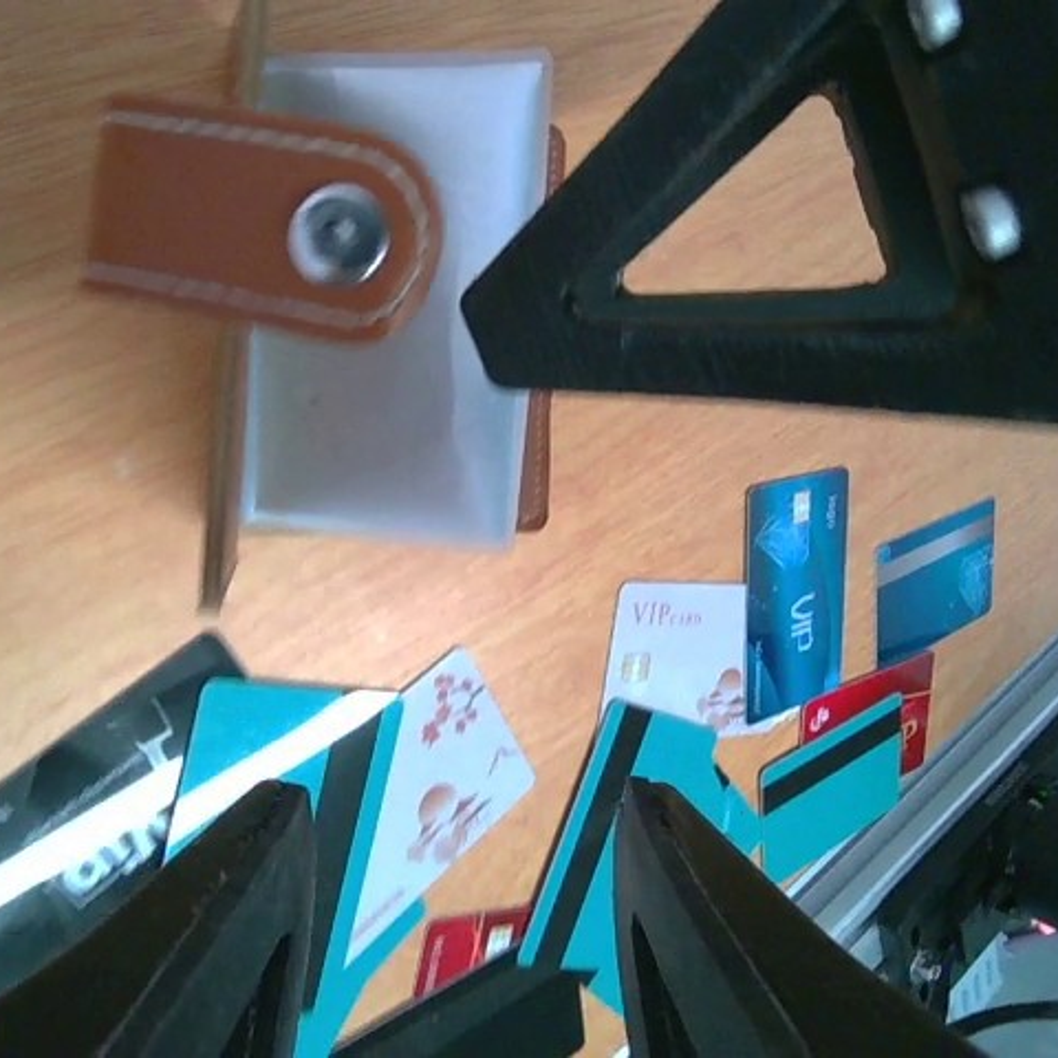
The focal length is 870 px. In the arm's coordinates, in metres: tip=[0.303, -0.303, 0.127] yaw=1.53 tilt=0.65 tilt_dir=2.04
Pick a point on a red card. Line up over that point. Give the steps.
Red card: pixel (461, 942)
Where the gripper would land: (183, 608)
Gap right in the image ~ 0.076 m
Gap up in the image ~ -0.110 m
Image right, in the arm's axes = (cos(yaw), sin(yaw)) = (cos(1.53), sin(1.53)) = (0.041, 0.999)
Image up, in the arm's axes = (-sin(yaw), cos(yaw)) = (-0.999, 0.041)
Move = gap right * image right + gap up * image up = 0.076 * (0.041, 0.999) + (-0.110) * (-0.999, 0.041) = (0.113, 0.071) m
New position = tip + move = (0.303, -0.303) + (0.113, 0.071) = (0.416, -0.232) m
Length of the move = sqrt(0.113**2 + 0.071**2) = 0.133 m
Already lined up (within 0.02 m)? 0.133 >= 0.02, so no
